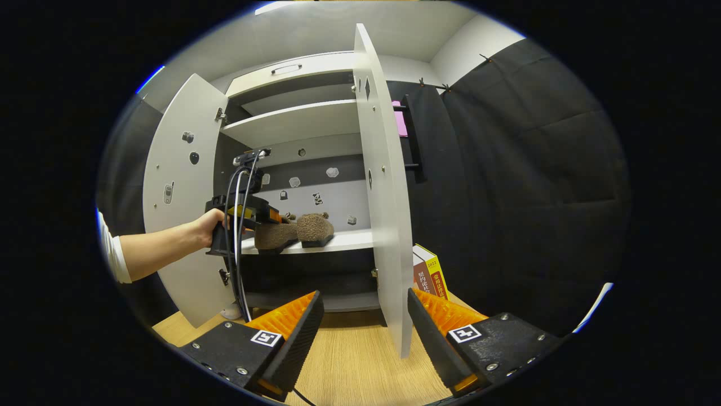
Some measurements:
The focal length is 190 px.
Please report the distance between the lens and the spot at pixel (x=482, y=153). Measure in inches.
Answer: Looks like 28.3 inches.
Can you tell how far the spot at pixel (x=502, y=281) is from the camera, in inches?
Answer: Roughly 23.7 inches.
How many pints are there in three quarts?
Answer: Six pints
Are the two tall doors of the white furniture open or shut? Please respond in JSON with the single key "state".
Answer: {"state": "open"}
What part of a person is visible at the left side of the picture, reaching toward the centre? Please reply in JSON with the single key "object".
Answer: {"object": "arm and hand"}
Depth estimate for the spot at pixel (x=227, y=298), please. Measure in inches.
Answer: Approximately 14.6 inches.
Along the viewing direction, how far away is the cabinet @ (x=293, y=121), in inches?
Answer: 20.2 inches or so.
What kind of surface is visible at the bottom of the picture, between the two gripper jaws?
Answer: A light wood-grain surface
